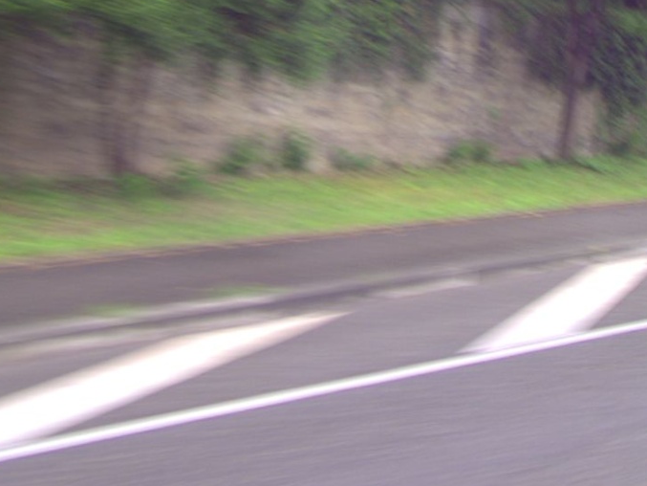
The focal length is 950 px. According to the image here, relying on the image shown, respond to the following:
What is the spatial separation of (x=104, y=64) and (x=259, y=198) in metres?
2.65

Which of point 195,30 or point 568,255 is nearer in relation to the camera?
point 568,255

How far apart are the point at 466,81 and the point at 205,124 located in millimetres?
6212

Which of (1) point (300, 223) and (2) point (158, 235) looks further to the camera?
(1) point (300, 223)

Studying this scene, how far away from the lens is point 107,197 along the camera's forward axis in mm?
12394

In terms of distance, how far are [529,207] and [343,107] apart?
5037 mm

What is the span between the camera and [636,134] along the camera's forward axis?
73.8ft

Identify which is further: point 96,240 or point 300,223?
point 300,223

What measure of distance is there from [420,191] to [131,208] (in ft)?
14.7

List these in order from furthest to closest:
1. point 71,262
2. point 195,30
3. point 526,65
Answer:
point 526,65, point 195,30, point 71,262

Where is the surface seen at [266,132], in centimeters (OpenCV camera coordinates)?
(-95, -182, 1620)

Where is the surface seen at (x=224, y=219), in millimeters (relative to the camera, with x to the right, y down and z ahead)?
(-1157, -283, 11401)

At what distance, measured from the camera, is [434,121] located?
18.7 metres

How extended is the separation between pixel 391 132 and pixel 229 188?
503 centimetres

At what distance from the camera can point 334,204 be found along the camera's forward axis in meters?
12.8

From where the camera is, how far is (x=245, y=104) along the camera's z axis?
623 inches

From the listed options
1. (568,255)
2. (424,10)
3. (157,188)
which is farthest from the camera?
(424,10)

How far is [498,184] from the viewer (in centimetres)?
1546

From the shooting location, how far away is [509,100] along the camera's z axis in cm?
2006

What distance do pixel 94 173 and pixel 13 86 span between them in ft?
5.58

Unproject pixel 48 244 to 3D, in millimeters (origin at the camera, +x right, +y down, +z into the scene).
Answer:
(-2597, -7, 9366)

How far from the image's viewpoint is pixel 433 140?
18.7m

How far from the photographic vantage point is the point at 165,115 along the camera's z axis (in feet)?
49.2
